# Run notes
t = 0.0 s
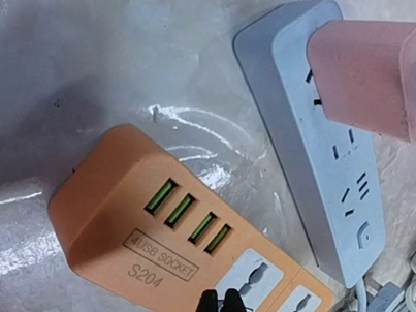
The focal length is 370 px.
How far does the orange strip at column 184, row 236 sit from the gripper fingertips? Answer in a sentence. The orange strip at column 184, row 236 sits 0.030 m from the gripper's fingertips.
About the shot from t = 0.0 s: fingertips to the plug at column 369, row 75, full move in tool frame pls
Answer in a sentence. To bring the fingertips to the plug at column 369, row 75, the gripper must move 0.052 m to the right, 0.050 m up and 0.049 m forward.
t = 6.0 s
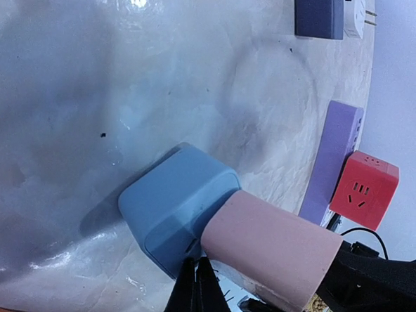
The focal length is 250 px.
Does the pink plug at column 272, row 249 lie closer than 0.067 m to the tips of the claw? yes
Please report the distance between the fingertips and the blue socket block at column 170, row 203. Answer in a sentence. The distance from the fingertips to the blue socket block at column 170, row 203 is 0.035 m.
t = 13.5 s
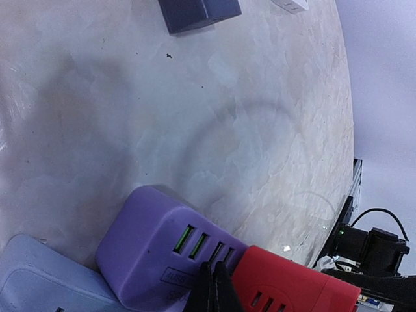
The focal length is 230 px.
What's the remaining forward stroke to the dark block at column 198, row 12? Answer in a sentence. Ignoring sideways offset, the dark block at column 198, row 12 is ahead of the fingertips along the approach axis by 0.037 m.
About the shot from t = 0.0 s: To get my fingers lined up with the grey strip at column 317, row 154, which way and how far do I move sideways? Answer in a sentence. The left/right gap between the gripper fingers and the grey strip at column 317, row 154 measures 0.044 m to the right.
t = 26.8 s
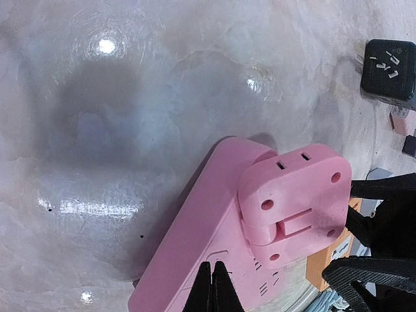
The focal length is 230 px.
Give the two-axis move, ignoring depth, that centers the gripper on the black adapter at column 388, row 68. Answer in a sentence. The lateral and vertical move bringing the gripper in line with the black adapter at column 388, row 68 is 0.162 m to the right and 0.092 m up.
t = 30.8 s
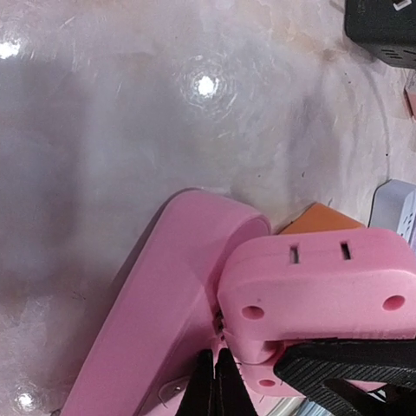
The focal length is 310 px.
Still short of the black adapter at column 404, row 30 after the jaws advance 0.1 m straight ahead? no
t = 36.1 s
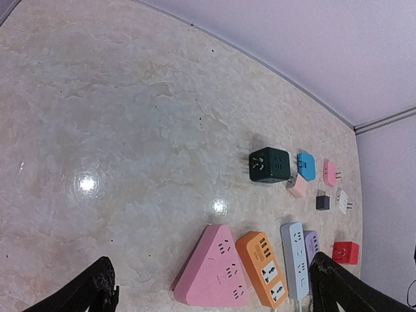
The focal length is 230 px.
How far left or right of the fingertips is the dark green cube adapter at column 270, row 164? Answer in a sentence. Measured left/right from the fingertips, the dark green cube adapter at column 270, row 164 sits 0.107 m to the right.
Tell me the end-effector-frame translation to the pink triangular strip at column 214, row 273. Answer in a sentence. In the tool frame, the pink triangular strip at column 214, row 273 is offset from the fingertips by 0.008 m to the right, 0.197 m down and 0.134 m forward.
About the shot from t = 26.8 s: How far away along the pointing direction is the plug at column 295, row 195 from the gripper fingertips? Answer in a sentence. The plug at column 295, row 195 lies ahead of the gripper tips, along the gripper axis, by 0.017 m.
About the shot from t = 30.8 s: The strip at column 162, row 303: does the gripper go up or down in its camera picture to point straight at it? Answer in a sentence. Per the wrist feed, pointing the jaws at the strip at column 162, row 303 needs a move up.
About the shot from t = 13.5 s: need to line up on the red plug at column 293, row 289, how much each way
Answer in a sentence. Getting the TCP in line with the red plug at column 293, row 289 takes 0.035 m to the right and 0.002 m down.
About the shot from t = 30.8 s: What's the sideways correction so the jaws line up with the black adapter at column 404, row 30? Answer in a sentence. Seen from the wrist camera, the black adapter at column 404, row 30 is offset from the fingertips by 0.092 m to the right.
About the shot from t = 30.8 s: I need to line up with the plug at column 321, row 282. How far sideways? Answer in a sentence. Compared with the fingertips, the plug at column 321, row 282 sits off to the side by 0.024 m to the right.
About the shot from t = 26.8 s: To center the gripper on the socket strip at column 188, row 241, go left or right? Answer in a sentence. To center on the socket strip at column 188, row 241, the arm must translate left.
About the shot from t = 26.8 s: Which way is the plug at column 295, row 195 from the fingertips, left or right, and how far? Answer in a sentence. The side offset from the fingertips to the plug at column 295, row 195 works out to 0.038 m to the right.
